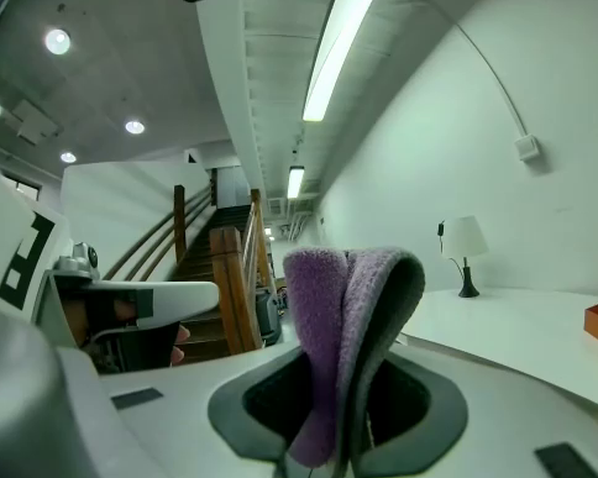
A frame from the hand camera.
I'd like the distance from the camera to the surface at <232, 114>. 1.53 m
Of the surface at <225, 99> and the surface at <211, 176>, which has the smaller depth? The surface at <225, 99>
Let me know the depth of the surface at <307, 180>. 3.64 m
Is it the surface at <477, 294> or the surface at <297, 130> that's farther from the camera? The surface at <297, 130>
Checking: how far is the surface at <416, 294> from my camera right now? 0.07 m
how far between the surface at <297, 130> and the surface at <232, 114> 0.90 m
